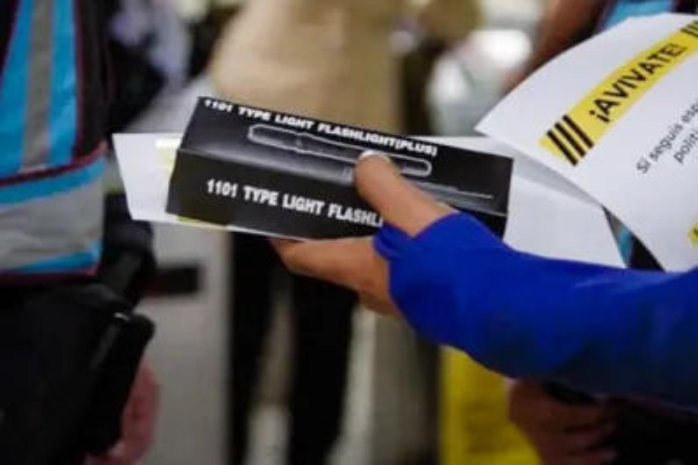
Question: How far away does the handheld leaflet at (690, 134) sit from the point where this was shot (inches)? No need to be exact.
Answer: 37in

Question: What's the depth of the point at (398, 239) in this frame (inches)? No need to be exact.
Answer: 35in

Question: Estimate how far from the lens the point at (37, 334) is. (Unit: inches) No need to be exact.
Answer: 42in

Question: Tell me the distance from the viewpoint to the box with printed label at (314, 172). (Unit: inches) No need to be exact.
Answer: 37in

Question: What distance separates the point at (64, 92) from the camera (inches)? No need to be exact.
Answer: 43in

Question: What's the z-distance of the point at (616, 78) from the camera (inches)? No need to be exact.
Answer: 39in

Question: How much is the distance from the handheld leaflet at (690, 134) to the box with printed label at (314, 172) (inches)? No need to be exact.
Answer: 7in

